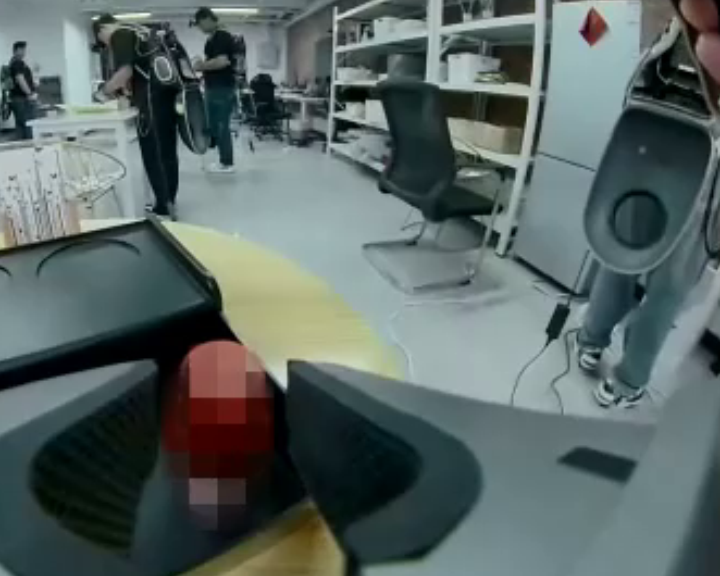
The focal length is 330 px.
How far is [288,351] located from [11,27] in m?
6.312

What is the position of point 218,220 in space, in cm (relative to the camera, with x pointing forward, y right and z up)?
(211.6, -96.9, 45.4)

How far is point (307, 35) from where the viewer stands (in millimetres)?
4007

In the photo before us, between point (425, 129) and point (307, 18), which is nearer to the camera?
point (425, 129)

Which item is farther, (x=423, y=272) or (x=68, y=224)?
(x=423, y=272)

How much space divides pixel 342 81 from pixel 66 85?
4.142m

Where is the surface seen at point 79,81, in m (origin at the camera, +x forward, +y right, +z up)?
(2.970, -4.009, 3.018)

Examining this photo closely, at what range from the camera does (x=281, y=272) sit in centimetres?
35.6

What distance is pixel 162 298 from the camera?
0.186m

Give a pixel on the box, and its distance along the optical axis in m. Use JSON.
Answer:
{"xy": [5, 316], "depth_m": 0.126}

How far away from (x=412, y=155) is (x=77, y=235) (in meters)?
1.580

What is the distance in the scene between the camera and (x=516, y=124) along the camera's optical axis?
2482 mm

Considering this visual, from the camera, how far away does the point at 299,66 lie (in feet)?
13.714

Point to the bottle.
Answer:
(218, 411)

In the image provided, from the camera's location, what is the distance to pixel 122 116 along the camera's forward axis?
1268 mm

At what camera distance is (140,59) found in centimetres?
128.9

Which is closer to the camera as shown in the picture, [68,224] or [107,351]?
[107,351]

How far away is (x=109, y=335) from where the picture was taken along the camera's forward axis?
0.495 ft

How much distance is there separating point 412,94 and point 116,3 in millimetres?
5244
